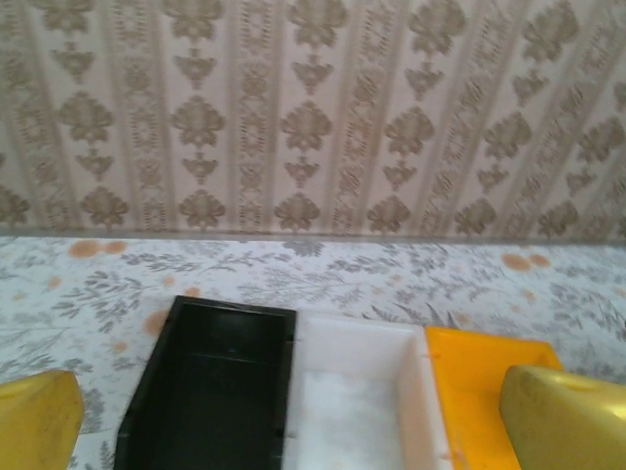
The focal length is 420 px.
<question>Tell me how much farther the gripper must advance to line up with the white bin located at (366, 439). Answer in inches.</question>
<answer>7.7 in</answer>
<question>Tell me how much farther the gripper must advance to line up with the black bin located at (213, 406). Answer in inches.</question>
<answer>8.5 in</answer>
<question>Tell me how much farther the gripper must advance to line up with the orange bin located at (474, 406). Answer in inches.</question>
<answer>9.1 in</answer>
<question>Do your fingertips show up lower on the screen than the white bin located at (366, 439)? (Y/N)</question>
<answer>N</answer>
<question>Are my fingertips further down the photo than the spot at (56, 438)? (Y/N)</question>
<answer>N</answer>
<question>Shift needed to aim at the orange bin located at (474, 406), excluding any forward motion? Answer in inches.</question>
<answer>7.4 in right, then 10.4 in down</answer>
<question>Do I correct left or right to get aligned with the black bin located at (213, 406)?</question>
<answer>left</answer>
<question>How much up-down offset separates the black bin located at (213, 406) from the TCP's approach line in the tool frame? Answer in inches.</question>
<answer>9.7 in down</answer>
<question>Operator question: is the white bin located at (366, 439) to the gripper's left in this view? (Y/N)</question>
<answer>N</answer>
